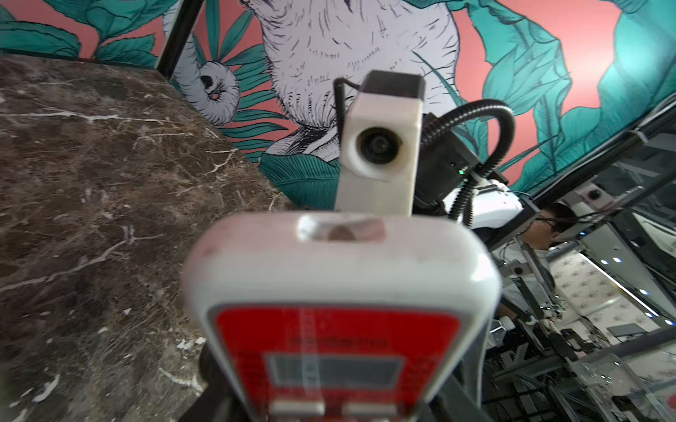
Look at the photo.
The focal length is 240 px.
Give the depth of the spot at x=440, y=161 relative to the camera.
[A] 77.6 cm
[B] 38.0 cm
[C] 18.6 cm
C

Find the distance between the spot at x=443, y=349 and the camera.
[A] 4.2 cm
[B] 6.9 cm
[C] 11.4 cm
A

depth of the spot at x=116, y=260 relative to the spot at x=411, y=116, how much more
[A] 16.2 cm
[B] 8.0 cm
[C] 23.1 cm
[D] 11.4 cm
C

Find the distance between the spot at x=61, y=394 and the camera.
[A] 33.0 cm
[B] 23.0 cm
B

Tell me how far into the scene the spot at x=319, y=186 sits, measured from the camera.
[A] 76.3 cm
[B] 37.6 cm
A

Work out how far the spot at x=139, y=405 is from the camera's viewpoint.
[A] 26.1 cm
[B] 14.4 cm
A

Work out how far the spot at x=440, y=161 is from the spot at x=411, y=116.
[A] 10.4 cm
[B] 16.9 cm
A

